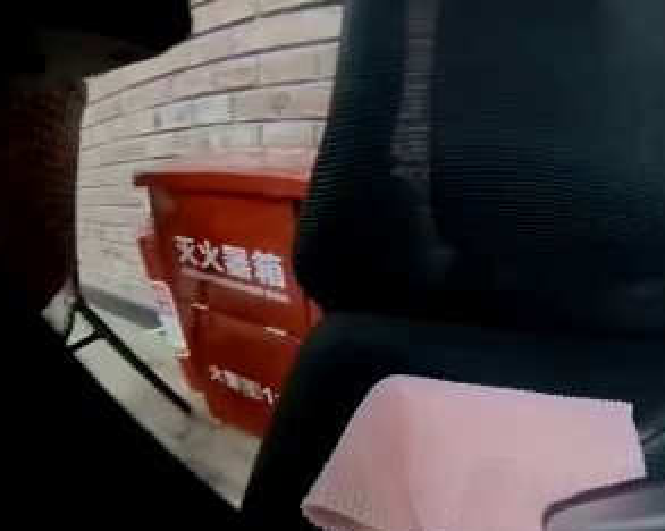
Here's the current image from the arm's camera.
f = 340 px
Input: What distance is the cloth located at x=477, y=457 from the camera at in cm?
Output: About 10.9 centimetres.
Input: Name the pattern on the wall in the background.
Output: Rows of pale bricks
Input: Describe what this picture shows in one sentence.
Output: A folded pink cloth lies on a black mesh-backed chair, with a red fire extinguisher box with white Chinese lettering standing by a brick wall behind it.
